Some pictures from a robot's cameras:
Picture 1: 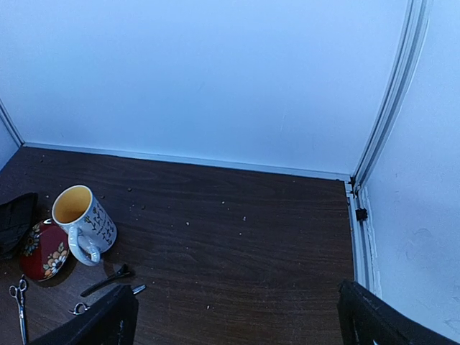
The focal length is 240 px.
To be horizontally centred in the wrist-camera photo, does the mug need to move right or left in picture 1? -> Right
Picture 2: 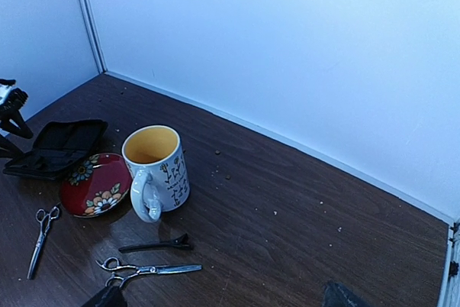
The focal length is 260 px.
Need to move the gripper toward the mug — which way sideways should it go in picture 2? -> Left
